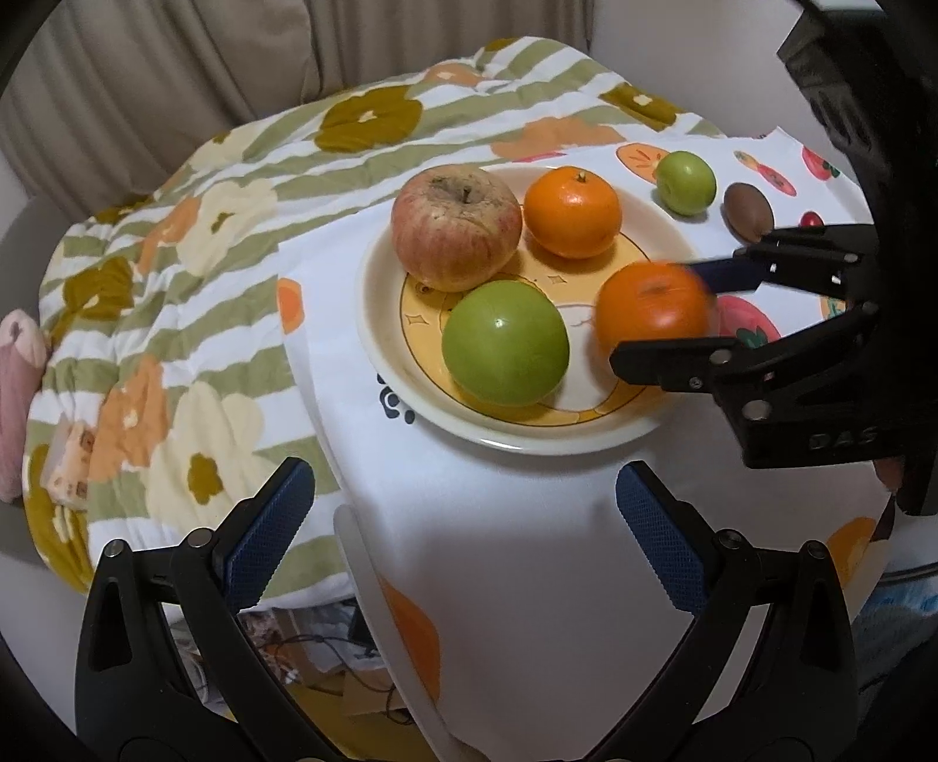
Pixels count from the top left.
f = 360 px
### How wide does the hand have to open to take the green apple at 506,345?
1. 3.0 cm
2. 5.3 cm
2

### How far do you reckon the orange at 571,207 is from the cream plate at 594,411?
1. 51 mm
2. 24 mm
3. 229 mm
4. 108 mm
4

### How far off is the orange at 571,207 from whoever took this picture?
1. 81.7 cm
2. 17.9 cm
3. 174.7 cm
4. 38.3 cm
2

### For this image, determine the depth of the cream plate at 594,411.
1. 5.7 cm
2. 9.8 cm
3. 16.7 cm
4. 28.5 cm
3

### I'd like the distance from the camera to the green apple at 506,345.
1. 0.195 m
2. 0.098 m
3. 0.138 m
3

